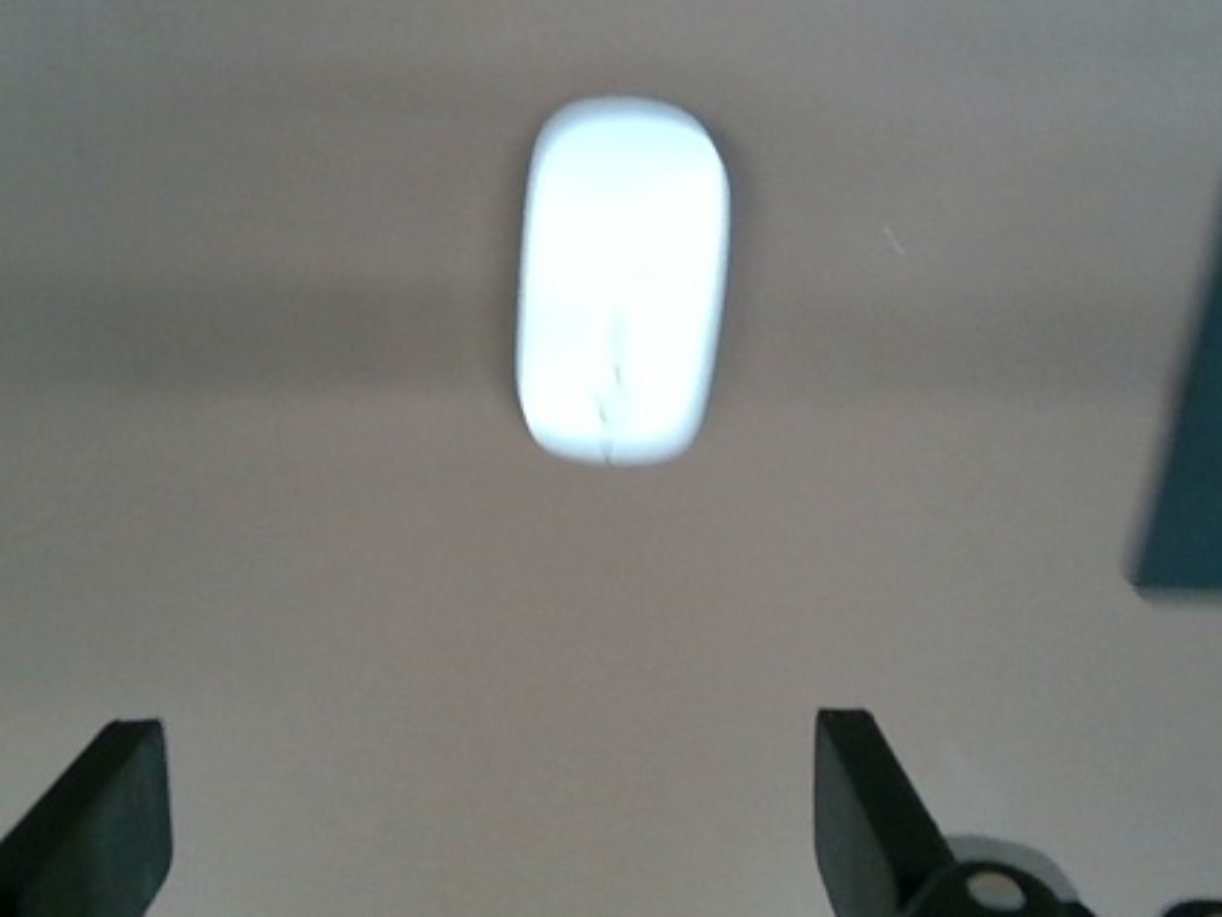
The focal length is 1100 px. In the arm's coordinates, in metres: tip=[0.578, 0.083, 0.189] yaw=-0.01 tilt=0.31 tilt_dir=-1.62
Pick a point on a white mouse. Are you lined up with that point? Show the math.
White mouse: pixel (623, 253)
Where the gripper would land: (537, 288)
Error right in the image ~ 0.026 m
Error up in the image ~ 0.011 m
Image right, in the arm's axes = (cos(yaw), sin(yaw)) = (cos(-0.01), sin(-0.01)) = (1.000, -0.010)
Image up, in the arm's axes = (-sin(yaw), cos(yaw)) = (0.010, 1.000)
Move = error right * image right + error up * image up = 0.026 * (1.000, -0.010) + 0.011 * (0.010, 1.000) = (0.026, 0.011) m
New position = tip + move = (0.578, 0.083) + (0.026, 0.011) = (0.604, 0.094) m
Distance to move = sqrt(0.026**2 + 0.011**2) = 0.028 m
Lined up (within 0.02 m)? 0.028 >= 0.02, so no
